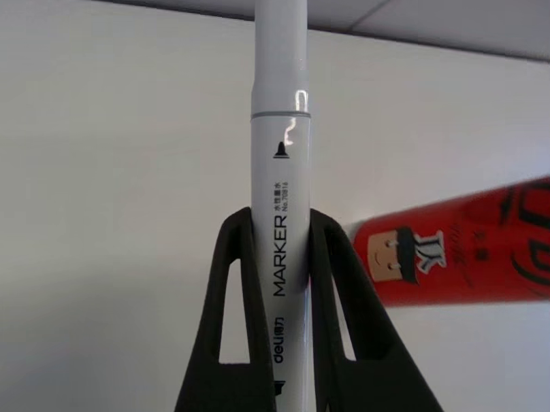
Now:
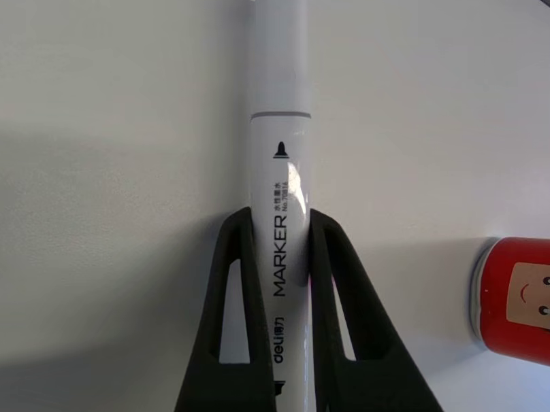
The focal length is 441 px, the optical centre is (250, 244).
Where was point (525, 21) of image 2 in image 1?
[352, 50]
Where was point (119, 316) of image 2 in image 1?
[64, 343]
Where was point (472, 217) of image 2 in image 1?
[342, 209]
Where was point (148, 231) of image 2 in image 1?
[71, 285]
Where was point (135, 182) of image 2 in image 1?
[55, 256]
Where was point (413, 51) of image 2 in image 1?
hidden
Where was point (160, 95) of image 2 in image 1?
[60, 198]
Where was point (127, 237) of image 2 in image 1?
[58, 292]
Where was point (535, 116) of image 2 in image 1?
[384, 116]
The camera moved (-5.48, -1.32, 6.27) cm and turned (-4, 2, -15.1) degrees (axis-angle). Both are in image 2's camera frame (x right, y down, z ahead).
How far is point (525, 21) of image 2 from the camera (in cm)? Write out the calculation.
In image 1: (352, 50)
Lens distortion: small
Without the rotation = (352, 50) rotated by (4, -2, 15.1) degrees = (391, 47)
Shift in x = 391 - 525 = -134 px
Pixels from centre = 391 - 250 = 141 px
Depth = (focal length * move right - pixels from centre * move ahead) / shift = (441 * (-5.48) - 141 * 6.27) / (-134) = (-2416.68 - 884.07) / (-134) = -3300.75 / (-134) = 24.6 cm
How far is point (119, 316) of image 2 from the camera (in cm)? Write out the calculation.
In image 1: (64, 343)
Lens distortion: small
Without the rotation = (64, 343) rotated by (4, -2, 15.1) degrees = (32, 259)
Shift in x = 32 - 119 = -87 px
Pixels from centre = 32 - 250 = -218 px
Depth = (focal length * move right - pixels from centre * move ahead) / shift = (441 * (-5.48) - (-218) * 6.27) / (-87) = (-2416.68 - (-1366.86)) / (-87) = -1049.82 / (-87) = 12.1 cm
